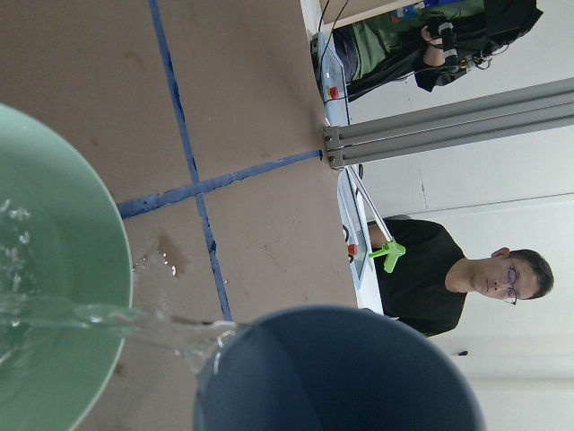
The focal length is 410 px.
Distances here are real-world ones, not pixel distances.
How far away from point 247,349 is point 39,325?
0.092m

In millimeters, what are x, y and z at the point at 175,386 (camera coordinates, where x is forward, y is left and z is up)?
(268, 73, -111)

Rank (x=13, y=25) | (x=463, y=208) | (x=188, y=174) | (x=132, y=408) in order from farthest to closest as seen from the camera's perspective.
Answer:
1. (x=463, y=208)
2. (x=188, y=174)
3. (x=132, y=408)
4. (x=13, y=25)

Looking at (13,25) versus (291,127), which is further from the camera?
(291,127)

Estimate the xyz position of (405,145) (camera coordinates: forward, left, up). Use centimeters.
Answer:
(61.1, -17.3, 10.2)

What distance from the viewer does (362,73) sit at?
1.535m

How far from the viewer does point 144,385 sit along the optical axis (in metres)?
0.243

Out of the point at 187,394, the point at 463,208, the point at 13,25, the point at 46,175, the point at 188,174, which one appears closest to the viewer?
the point at 46,175

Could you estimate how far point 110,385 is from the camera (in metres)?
0.221

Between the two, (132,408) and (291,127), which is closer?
(132,408)

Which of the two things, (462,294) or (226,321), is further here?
(462,294)

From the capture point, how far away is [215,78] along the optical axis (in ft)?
1.217

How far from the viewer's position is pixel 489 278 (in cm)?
148.1

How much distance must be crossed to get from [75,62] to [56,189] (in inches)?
3.82

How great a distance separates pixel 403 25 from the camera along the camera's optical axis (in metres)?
1.435

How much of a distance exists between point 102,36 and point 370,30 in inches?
53.19

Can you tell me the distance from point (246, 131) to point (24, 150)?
27.1 cm

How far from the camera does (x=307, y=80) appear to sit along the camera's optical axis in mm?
625

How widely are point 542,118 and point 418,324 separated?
1.223m

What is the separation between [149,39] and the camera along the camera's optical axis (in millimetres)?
292

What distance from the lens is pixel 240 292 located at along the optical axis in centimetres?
36.2

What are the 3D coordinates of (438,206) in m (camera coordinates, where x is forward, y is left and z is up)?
(2.500, -0.904, 0.043)

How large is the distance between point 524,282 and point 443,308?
0.296 metres
